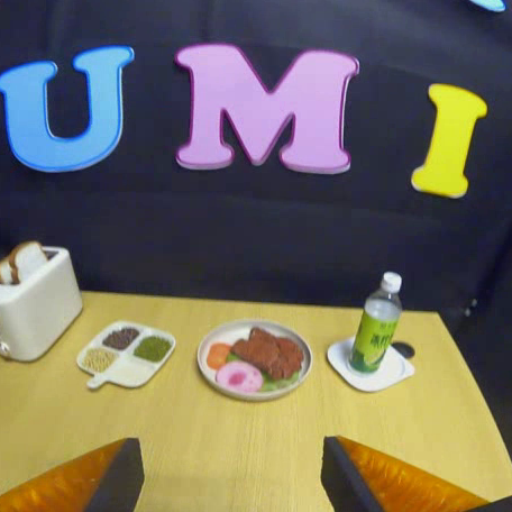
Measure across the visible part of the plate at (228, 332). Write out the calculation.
Real size ≈ 20.2 cm
Edges: (198, 359), (312, 359)
Size in pixels = 312 - 198 = 114 px
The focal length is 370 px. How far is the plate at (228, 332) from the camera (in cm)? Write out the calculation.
Depth = focal length * real size / size in pixels = 370 * 20.2 / 114 = 65.6 cm
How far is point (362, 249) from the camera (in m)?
0.792
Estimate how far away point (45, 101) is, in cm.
60.2
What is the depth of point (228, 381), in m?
0.593
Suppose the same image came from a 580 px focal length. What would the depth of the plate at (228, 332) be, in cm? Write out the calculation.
Depth = focal length * real size / size in pixels = 580 * 20.2 / 114 = 102.8 cm
